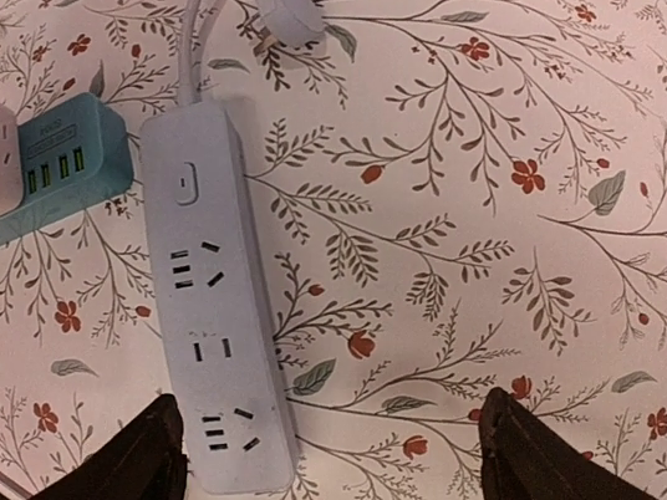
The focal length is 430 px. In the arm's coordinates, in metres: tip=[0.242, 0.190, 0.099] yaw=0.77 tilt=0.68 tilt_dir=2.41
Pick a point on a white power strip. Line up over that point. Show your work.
White power strip: at (214, 312)
Spot straight below the gripper: (342, 365)
Gap right in the image ≈ -0.049 m
Gap up in the image ≈ 0.025 m
Image right, in the arm's axes = (cos(yaw), sin(yaw)) = (cos(0.77), sin(0.77)) = (0.718, 0.696)
Image up, in the arm's axes = (-sin(yaw), cos(yaw)) = (-0.696, 0.718)
Move = gap right · image right + gap up · image up = -0.049 · (0.718, 0.696) + 0.025 · (-0.696, 0.718) = (-0.053, -0.016) m
Goal = tip + move = (0.242, 0.190) + (-0.053, -0.016) = (0.189, 0.174) m
Distance to move = √((-0.053)² + (-0.016)²) = 0.055 m
Lined up already (within 0.02 m)? 0.055 ≥ 0.02, so no
